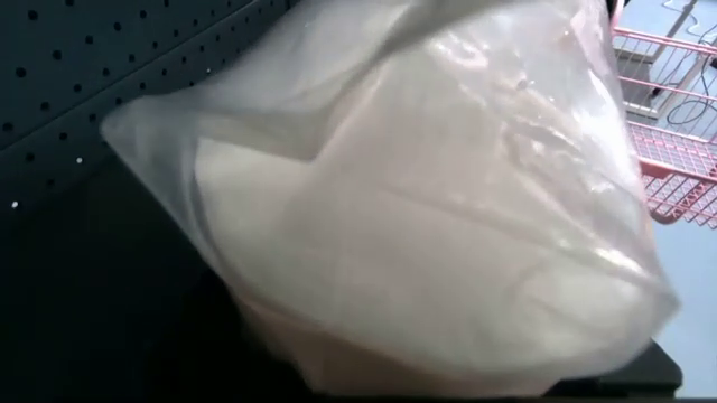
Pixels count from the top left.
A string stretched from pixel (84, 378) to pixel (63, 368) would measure 0.015 m.
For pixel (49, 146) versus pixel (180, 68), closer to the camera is pixel (49, 146).
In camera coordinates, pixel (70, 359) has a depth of 0.218 m.
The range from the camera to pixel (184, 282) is 0.252 m.
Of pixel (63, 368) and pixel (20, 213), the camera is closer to pixel (63, 368).
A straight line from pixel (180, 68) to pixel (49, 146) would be 0.130 m long.
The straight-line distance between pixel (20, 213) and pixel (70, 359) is 0.125 m.
